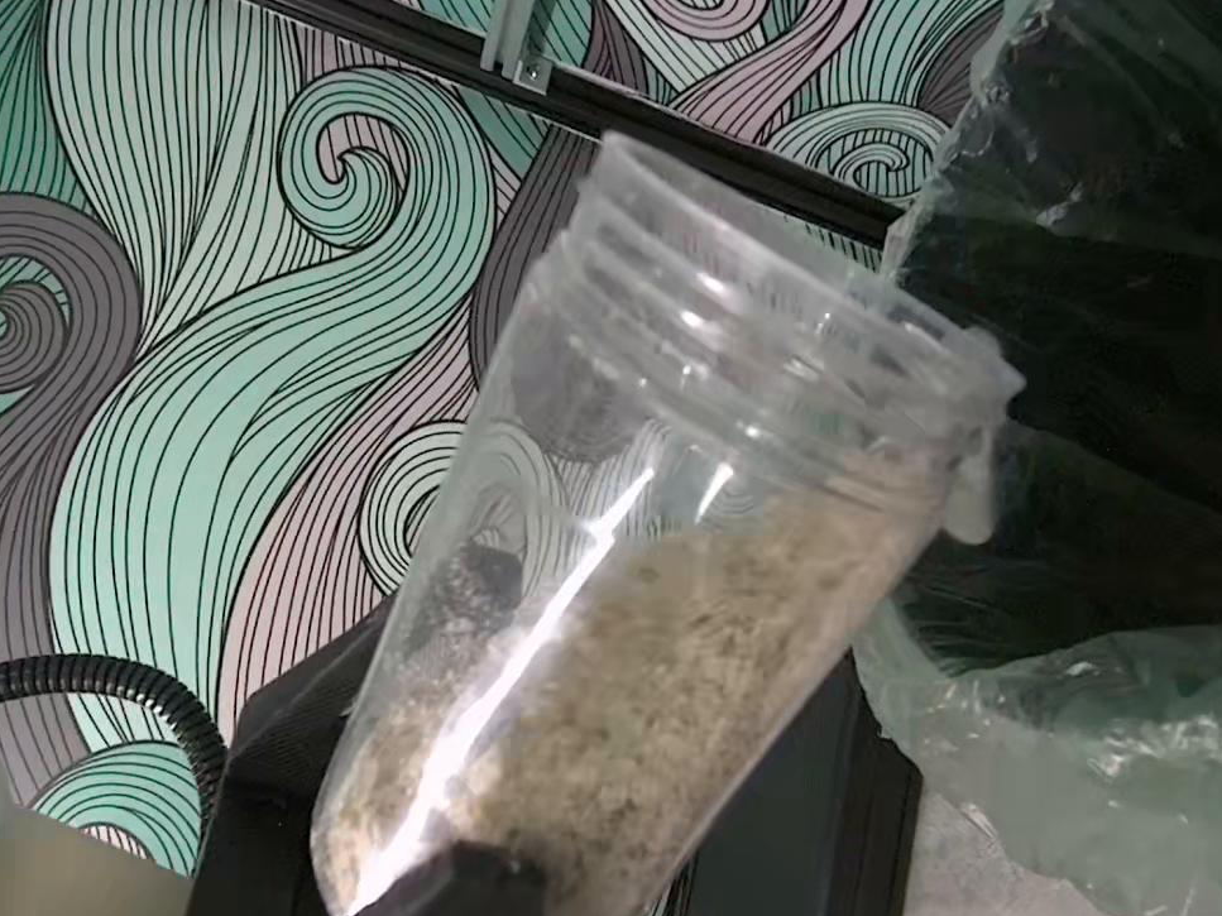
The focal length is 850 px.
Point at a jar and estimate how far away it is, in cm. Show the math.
Position in the image: (736, 420)
Edge pixels: (516, 852), (832, 252)
Size in pixels = sqrt((832 - 516)**2 + (852 - 252)**2) = 678 px
Physical size ~ 8.4 cm
Depth = focal length * physical size / size in pixels = 850 * 8.4 / 678 = 10.5 cm
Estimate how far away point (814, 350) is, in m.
0.10
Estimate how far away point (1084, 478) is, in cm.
25.0
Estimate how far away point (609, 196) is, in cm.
10.2
